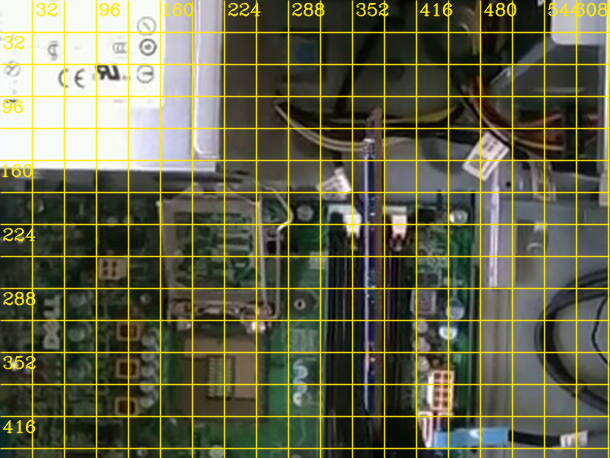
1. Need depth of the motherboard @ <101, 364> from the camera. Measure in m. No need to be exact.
0.36 meters
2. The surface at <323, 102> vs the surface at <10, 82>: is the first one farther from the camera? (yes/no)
Yes
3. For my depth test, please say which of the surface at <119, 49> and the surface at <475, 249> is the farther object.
The surface at <475, 249>
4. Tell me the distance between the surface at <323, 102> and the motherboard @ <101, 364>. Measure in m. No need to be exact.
0.17 meters
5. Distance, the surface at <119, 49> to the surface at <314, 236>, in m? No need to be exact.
0.16 meters
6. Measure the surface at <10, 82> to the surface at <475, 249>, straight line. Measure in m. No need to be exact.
0.22 meters
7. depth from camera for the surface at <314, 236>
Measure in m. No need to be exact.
0.35 meters
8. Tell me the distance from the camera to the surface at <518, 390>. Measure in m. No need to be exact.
0.36 meters
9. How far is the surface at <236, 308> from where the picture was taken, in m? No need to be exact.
0.35 meters
